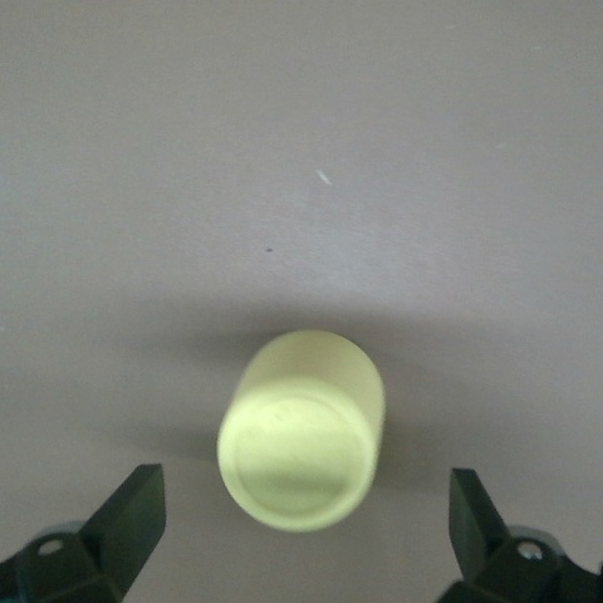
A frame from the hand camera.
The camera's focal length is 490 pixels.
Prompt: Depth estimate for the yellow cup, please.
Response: 17.2 centimeters.

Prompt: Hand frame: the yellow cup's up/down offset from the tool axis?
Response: Up 1.2 centimeters.

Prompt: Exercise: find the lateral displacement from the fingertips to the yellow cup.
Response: Left 0.5 centimeters.

